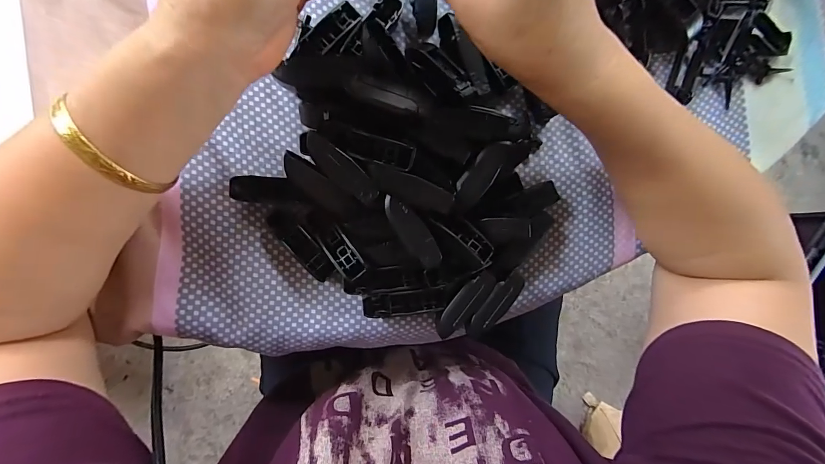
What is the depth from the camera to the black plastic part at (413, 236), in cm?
22.6
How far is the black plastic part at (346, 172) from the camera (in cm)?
22.1
